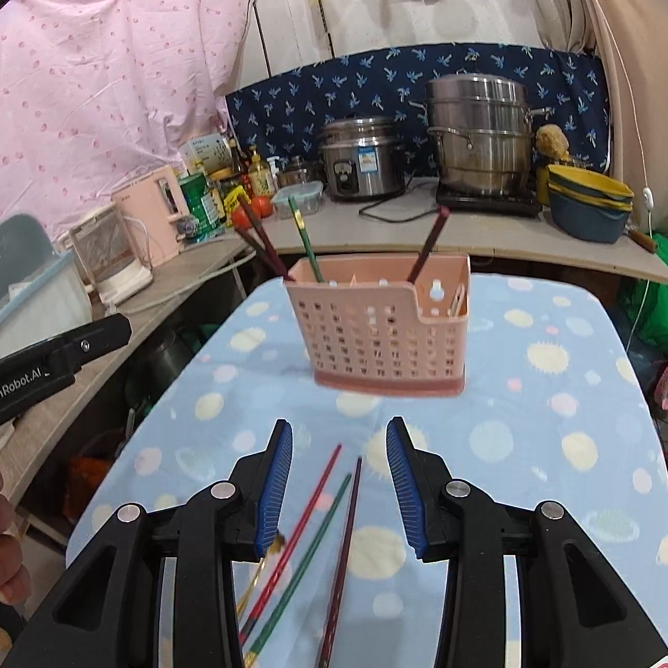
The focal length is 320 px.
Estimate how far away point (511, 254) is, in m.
0.553
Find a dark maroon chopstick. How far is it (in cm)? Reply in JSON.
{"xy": [439, 224], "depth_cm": 23.2}
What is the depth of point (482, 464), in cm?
27.8
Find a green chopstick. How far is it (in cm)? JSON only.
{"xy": [283, 604], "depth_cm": 20.7}
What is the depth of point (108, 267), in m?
0.663
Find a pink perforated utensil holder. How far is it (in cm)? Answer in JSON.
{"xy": [378, 334], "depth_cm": 32.4}
